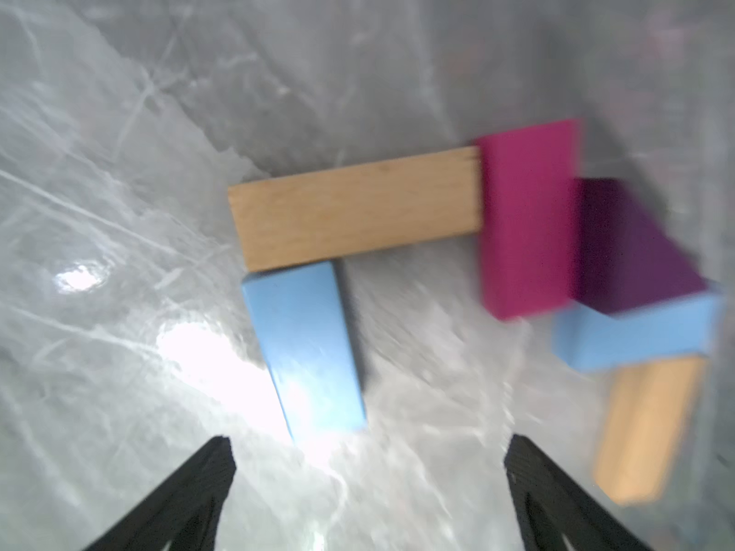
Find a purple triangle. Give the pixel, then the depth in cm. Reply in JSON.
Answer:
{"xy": [631, 248], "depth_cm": 9.5}

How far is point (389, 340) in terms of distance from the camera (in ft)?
0.408

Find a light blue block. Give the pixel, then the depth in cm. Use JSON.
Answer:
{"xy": [304, 353], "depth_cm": 10.7}

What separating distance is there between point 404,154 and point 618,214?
0.228 ft

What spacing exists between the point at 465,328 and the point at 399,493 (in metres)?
0.083

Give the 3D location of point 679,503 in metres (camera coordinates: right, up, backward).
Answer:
(0.188, -0.128, -0.177)

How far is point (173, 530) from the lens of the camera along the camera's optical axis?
68mm

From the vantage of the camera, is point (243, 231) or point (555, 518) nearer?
point (555, 518)

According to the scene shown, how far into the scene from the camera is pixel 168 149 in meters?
0.098

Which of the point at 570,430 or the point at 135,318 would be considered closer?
the point at 135,318

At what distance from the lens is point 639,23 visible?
10.4 cm

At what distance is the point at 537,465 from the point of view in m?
0.078

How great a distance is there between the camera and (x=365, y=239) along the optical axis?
0.099 m

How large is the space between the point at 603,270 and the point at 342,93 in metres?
0.100

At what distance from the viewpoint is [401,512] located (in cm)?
15.0

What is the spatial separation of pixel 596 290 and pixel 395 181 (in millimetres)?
76

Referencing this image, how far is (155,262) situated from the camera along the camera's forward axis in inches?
4.20

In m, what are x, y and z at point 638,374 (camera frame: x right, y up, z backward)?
(0.120, -0.041, -0.132)

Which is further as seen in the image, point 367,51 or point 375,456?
point 375,456
